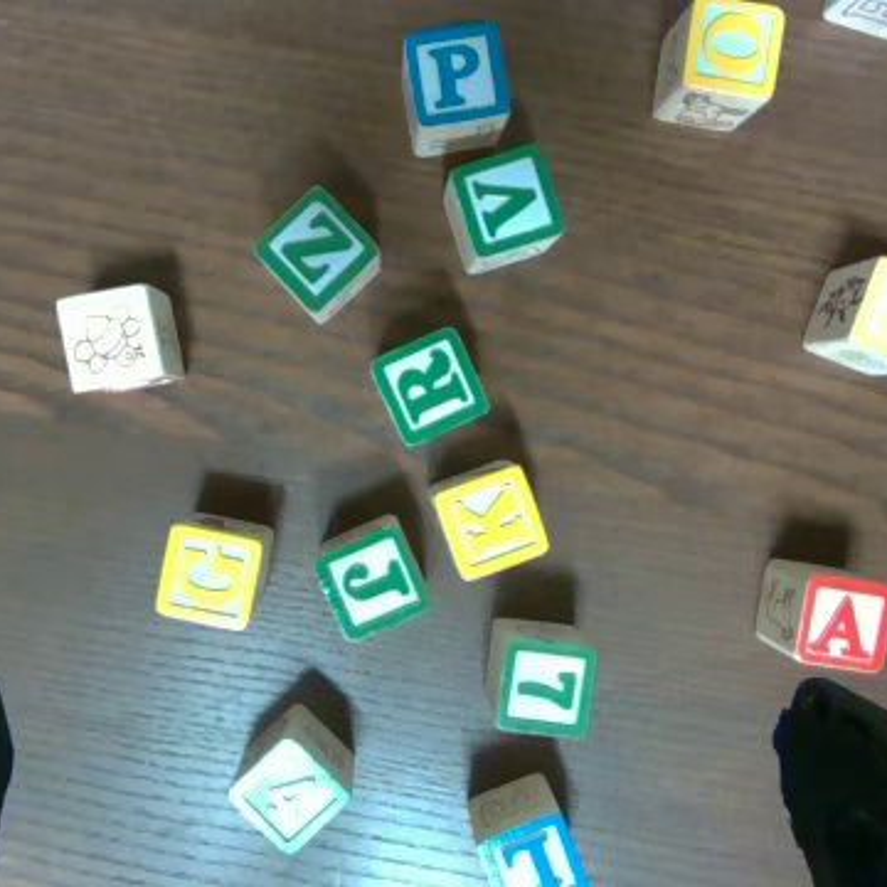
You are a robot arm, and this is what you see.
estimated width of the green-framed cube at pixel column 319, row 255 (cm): 3.3
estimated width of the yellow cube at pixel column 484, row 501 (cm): 3.0
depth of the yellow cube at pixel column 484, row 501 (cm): 25.6
